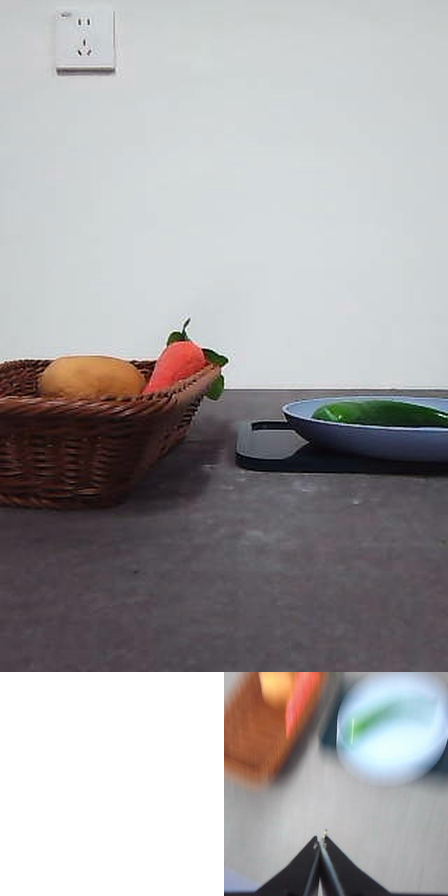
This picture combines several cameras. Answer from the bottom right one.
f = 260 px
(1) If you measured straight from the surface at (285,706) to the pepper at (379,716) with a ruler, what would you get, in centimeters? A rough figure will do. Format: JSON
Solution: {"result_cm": 22}
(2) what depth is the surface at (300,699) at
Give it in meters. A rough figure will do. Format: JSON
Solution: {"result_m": 0.53}
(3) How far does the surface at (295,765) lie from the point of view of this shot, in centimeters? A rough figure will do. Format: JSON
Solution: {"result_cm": 53}
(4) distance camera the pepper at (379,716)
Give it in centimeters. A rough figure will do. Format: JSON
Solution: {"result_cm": 53}
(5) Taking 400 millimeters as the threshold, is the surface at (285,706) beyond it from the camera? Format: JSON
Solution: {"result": true}
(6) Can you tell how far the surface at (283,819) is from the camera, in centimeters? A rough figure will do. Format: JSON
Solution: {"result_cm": 49}
